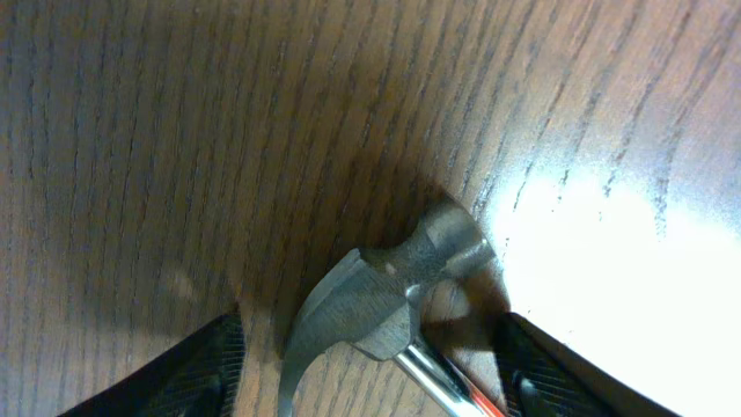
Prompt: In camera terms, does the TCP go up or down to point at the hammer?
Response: up

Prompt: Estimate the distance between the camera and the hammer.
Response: approx. 3.0 inches

